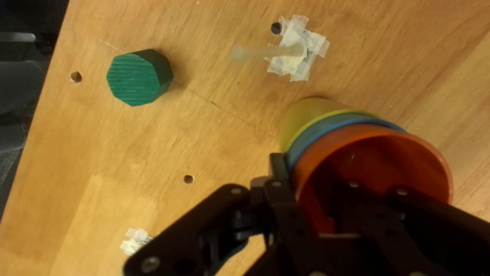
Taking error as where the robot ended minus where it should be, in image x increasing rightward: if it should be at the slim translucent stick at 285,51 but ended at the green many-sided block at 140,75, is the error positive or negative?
Negative
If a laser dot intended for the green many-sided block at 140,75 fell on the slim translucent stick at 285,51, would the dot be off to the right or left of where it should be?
Right
